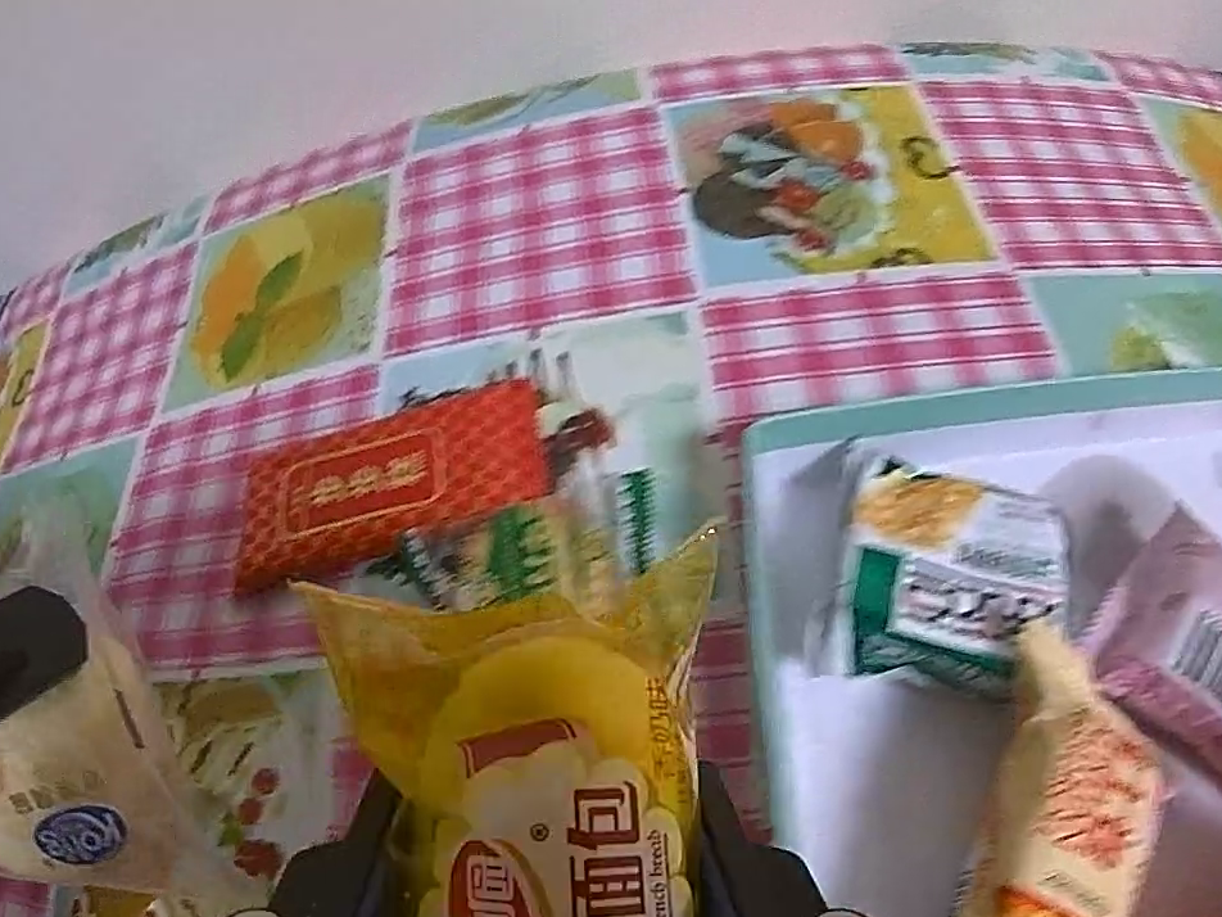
If the photo is cropped starting at the lower edge, would the yellow soft-bread packet at pixel (550,864) be removed before the red packet at pixel (395,486)?
yes
To bring the red packet at pixel (395,486) to the middle of the view, should the viewport pan right or left?
left
